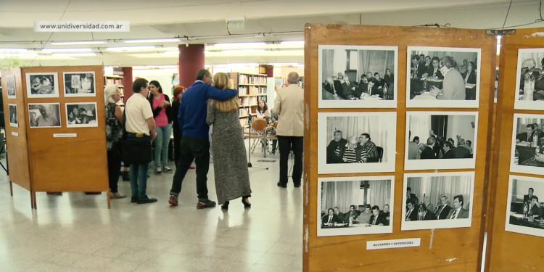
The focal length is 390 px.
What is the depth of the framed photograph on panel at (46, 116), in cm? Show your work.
Edges: (28, 115), (60, 115)
Physical size ≈ 35.8 cm
Size in the image = 60 - 28 = 32 px
Depth = focal length × physical size / size in the image = 390 × 35.8 / 32 = 436.3 cm
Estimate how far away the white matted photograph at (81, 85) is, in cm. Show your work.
Edges: (63, 84), (95, 84)
Physical size ≈ 34.8 cm
Size in the image = 95 - 63 = 32 px
Depth = focal length × physical size / size in the image = 390 × 34.8 / 32 = 424.1 cm
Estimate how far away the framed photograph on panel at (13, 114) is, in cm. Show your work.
Edges: (12, 104), (13, 127)
Physical size ≈ 28.1 cm
Size in the image = √((13 - 12)² + (127 - 104)²) = 23 px
Depth = focal length × physical size / size in the image = 390 × 28.1 / 23 = 476.5 cm
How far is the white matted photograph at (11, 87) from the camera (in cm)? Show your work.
Edges: (10, 74), (12, 98)
Physical size ≈ 28.4 cm
Size in the image = √((12 - 10)² + (98 - 74)²) = 24 px
Depth = focal length × physical size / size in the image = 390 × 28.4 / 24 = 461.5 cm
